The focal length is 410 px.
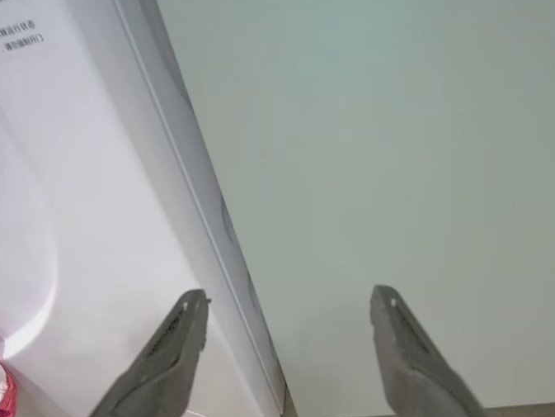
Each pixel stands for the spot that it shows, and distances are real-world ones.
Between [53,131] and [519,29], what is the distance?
0.245m

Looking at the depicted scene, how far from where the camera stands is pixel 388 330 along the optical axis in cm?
8.1

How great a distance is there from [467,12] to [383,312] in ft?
0.534

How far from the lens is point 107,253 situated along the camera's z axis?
28.0 cm

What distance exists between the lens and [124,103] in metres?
0.222

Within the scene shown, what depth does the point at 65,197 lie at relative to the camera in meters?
0.254

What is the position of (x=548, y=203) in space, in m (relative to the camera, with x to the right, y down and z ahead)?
(0.168, -0.003, 0.242)

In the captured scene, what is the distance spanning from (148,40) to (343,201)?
0.467 ft

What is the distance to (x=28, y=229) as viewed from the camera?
298 mm

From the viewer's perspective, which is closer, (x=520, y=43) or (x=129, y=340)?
(x=520, y=43)

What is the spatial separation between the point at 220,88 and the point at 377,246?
0.468 ft

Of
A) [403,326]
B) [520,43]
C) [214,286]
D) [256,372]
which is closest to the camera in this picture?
[403,326]

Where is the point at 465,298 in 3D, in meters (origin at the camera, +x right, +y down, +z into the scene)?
(0.143, 0.069, 0.296)

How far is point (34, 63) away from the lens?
0.205 m

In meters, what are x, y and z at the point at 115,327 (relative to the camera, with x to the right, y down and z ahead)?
(-0.134, 0.099, 0.330)

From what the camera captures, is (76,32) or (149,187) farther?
(149,187)

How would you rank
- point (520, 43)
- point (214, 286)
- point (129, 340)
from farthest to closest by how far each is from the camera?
point (129, 340) > point (214, 286) > point (520, 43)

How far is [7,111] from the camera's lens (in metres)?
0.221

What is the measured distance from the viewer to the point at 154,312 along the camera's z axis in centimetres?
31.7

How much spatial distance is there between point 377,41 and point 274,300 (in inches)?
7.63

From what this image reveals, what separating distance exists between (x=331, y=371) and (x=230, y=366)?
0.093 m

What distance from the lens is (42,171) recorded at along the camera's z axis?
0.243 m

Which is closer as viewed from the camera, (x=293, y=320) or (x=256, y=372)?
(x=293, y=320)
